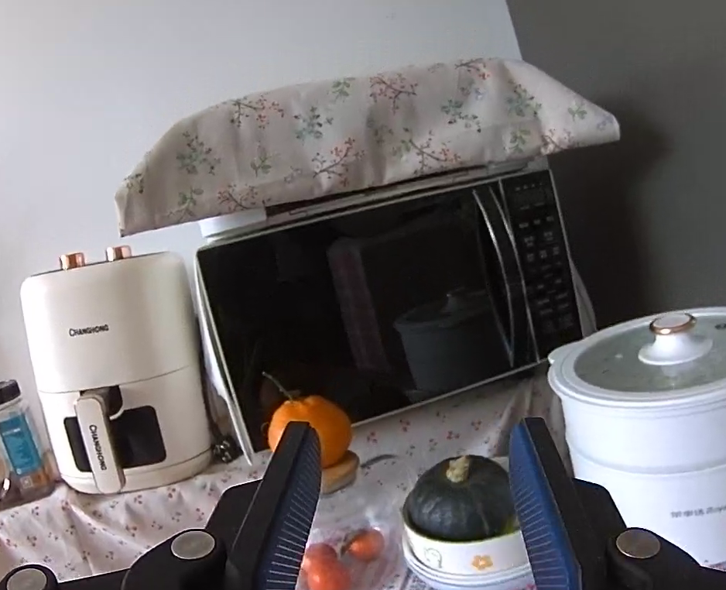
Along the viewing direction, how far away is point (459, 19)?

About 1024 mm.

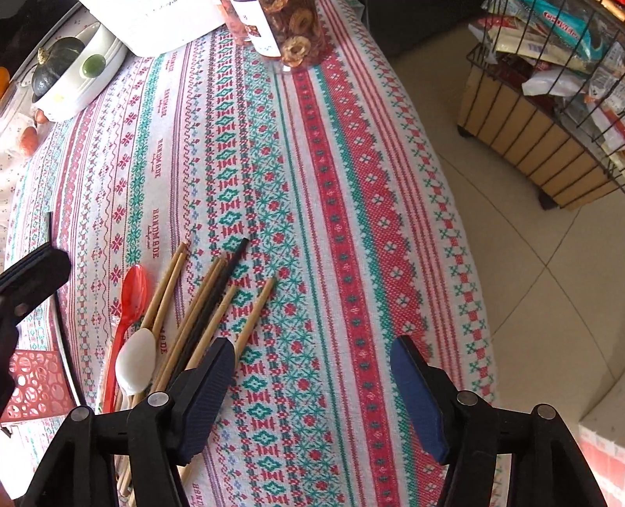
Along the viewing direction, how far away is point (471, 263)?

About 159 mm.

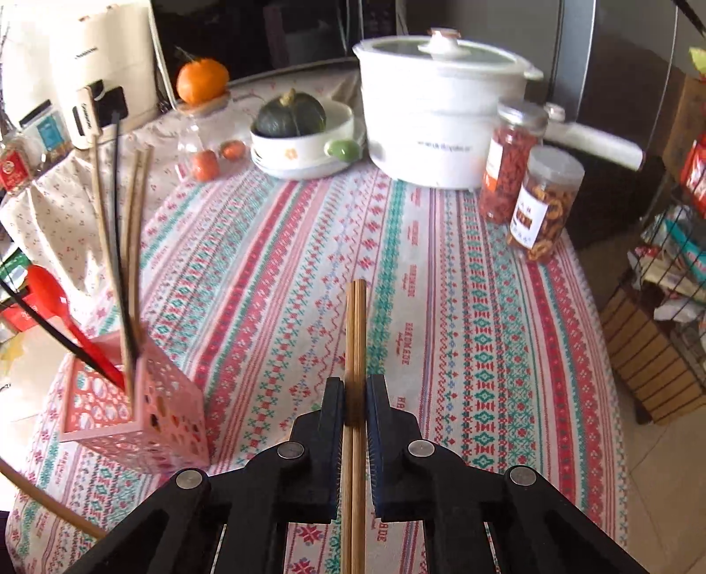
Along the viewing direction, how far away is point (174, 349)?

About 286 mm.

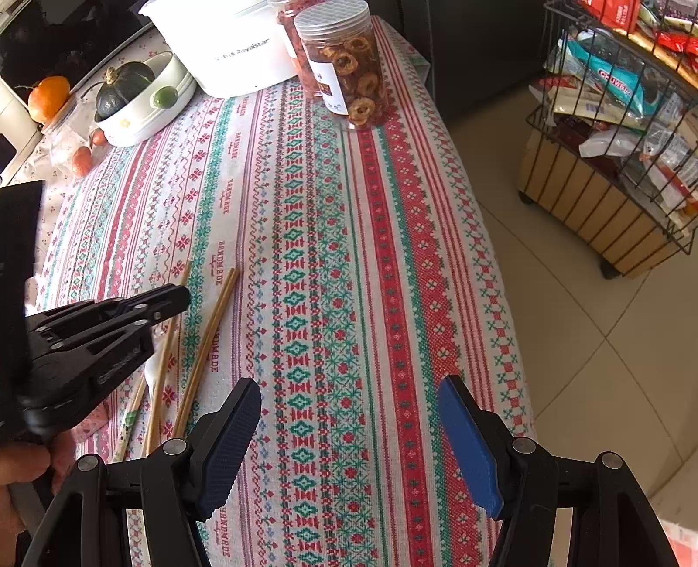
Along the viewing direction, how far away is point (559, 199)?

About 451 mm.

